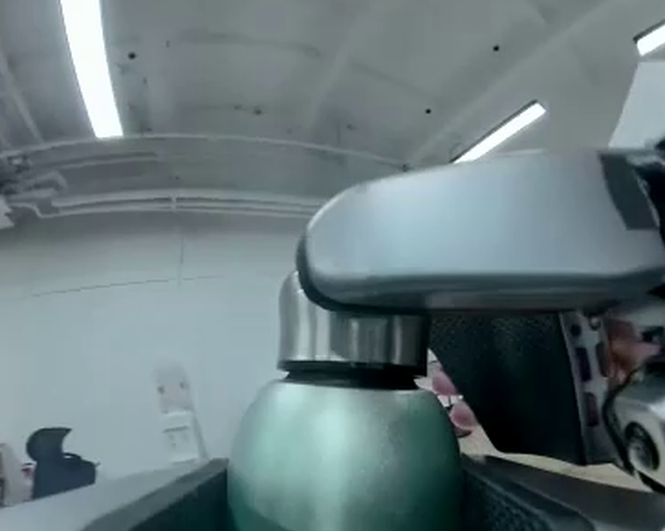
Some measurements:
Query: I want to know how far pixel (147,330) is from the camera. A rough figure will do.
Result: ~231 centimetres
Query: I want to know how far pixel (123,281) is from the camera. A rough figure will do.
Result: ~238 centimetres
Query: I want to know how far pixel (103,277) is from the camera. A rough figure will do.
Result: ~231 centimetres
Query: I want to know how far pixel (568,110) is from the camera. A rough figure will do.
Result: ~257 centimetres
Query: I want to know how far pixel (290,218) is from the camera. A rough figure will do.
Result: ~340 centimetres
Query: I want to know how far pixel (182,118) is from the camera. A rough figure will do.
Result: ~264 centimetres
